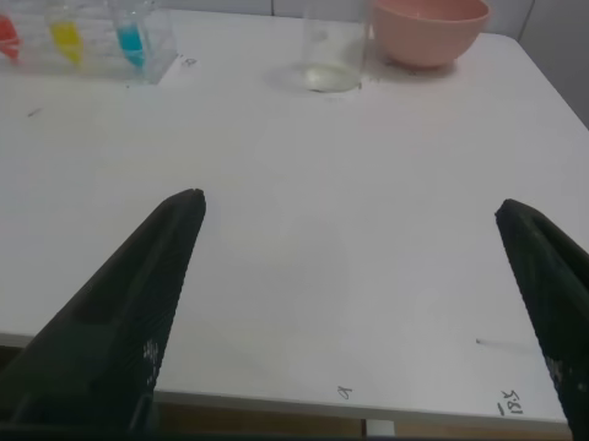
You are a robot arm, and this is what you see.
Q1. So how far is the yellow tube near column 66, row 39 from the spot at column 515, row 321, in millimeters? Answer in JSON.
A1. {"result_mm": 530}

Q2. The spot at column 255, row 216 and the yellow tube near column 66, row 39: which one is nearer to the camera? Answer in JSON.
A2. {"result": "spot at column 255, row 216"}

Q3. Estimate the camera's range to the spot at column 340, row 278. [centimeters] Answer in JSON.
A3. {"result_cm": 27.2}

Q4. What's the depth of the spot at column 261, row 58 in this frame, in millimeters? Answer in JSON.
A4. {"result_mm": 525}

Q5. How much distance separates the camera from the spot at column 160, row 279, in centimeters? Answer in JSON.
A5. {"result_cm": 9.3}

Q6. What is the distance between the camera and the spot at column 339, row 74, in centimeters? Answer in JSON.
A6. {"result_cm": 47.7}

